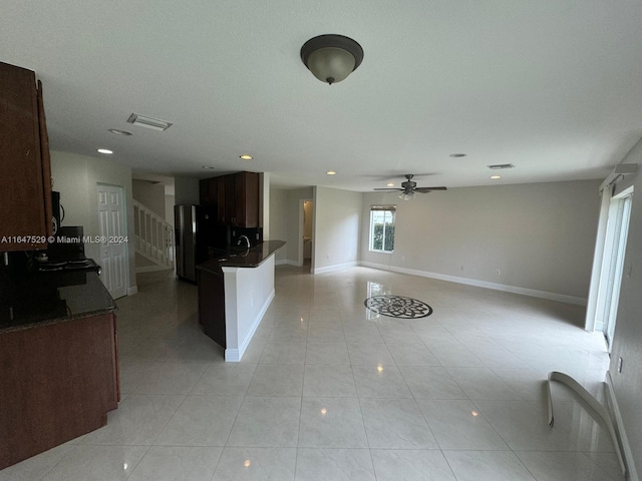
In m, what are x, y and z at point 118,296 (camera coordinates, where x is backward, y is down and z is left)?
(-4.57, 0.98, 3.57)

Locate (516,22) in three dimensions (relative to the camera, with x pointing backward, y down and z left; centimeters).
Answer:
(-102, -86, -77)

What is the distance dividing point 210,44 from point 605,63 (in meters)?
1.89

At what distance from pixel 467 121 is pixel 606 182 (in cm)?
303

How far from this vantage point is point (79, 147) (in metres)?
3.32

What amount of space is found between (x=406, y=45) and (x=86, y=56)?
1.59 meters

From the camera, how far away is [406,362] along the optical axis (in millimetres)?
2822

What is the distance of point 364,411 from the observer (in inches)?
82.0

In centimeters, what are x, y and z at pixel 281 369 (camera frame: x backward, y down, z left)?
(-263, 131, 40)

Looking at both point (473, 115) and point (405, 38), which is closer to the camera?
point (405, 38)

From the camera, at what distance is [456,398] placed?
2.27 metres

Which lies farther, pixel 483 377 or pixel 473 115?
pixel 483 377

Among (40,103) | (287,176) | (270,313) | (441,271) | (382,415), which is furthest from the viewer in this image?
(441,271)

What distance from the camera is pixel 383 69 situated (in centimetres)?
136

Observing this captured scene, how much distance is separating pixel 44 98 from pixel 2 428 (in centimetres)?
213

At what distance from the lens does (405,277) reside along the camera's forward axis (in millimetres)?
6891

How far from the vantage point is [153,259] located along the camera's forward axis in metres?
6.90

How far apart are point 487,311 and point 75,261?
20.5 ft

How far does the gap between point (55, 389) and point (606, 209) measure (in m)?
6.16

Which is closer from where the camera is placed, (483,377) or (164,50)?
(164,50)

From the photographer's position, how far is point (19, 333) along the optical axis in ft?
5.09

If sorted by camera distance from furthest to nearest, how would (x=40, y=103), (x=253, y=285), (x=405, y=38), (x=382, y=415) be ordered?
(x=253, y=285) → (x=382, y=415) → (x=40, y=103) → (x=405, y=38)

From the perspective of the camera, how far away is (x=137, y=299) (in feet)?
15.1
